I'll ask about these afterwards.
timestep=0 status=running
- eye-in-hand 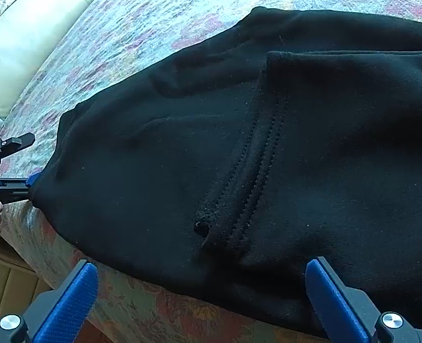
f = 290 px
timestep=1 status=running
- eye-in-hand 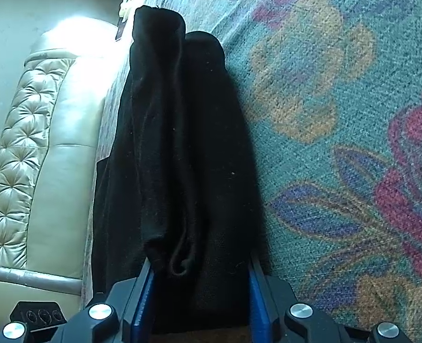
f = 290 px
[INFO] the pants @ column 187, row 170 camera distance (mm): 128
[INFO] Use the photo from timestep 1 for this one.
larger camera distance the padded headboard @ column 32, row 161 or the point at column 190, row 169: padded headboard @ column 32, row 161
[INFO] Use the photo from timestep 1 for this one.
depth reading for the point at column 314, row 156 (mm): 120
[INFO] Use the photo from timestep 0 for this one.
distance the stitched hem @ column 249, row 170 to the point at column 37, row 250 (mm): 338
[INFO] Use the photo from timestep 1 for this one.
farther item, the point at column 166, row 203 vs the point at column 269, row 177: point at column 269, row 177
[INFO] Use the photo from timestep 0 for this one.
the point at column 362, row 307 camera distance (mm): 76
